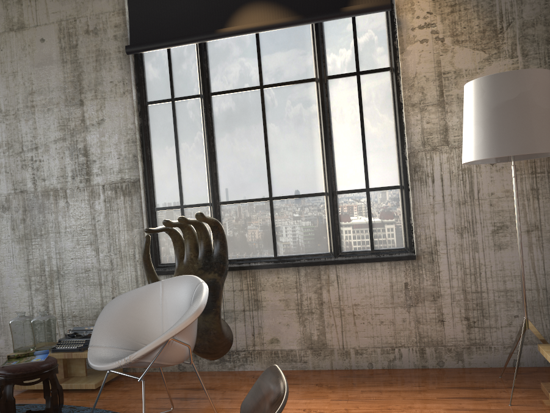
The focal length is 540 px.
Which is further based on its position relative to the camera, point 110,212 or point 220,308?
point 110,212

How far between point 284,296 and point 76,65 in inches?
120

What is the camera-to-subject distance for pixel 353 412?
12.3 ft

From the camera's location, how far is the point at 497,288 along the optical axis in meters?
4.47

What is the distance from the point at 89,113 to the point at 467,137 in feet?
11.6

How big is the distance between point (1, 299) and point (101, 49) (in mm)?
2760

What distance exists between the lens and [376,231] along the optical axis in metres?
4.81

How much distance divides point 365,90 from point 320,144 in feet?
2.04

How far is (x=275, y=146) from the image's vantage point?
502cm

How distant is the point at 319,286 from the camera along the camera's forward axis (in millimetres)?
4818

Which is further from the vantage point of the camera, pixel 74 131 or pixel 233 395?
pixel 74 131

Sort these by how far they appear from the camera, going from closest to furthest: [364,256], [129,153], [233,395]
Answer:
[233,395] → [364,256] → [129,153]

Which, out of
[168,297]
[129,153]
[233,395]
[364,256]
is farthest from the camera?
[129,153]

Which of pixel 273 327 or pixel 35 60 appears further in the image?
pixel 35 60

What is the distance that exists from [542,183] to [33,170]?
475cm

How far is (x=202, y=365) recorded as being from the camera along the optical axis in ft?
16.7

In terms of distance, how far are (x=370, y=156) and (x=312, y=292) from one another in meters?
1.32

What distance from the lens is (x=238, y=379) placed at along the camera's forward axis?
4719 mm

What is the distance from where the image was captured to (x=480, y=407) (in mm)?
3626

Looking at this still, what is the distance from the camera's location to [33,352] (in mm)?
4158

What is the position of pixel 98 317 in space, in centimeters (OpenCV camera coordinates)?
(-127, 80, 386)

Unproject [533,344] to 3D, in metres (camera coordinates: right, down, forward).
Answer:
(2.11, 1.13, 4.41)

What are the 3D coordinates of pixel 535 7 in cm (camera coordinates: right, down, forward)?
(209, -160, 441)
